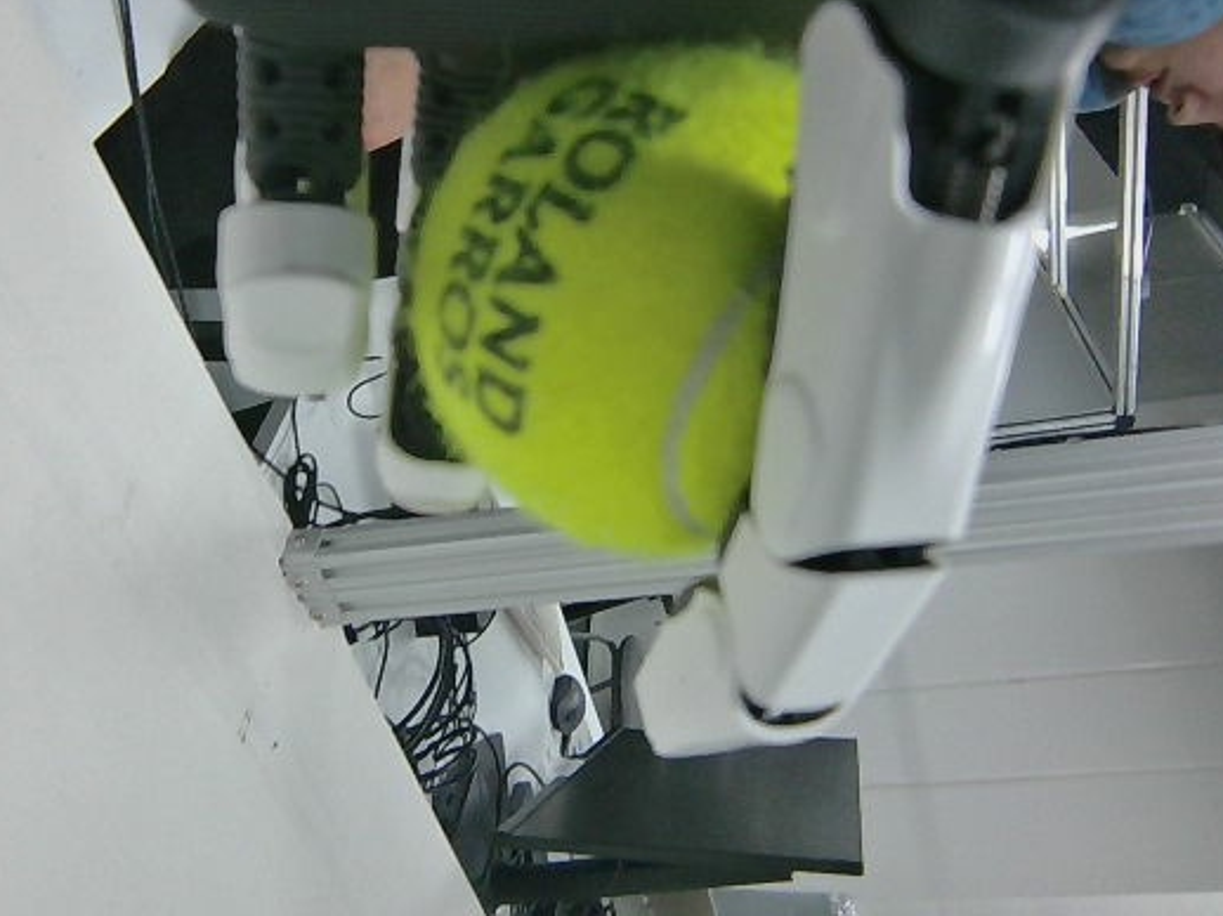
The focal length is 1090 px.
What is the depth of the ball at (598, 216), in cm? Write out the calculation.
True size ≈ 4.9 cm
Edges: (562, 530), (619, 44)
Size in pixels = √((619 − 562)² + (530 − 44)²) = 489 px
Depth = focal length × true size ÷ size in pixels = 1090 × 4.9 ÷ 489 = 10.9 cm
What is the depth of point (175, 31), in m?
0.843
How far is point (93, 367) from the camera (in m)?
0.553
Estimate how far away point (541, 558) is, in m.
0.660
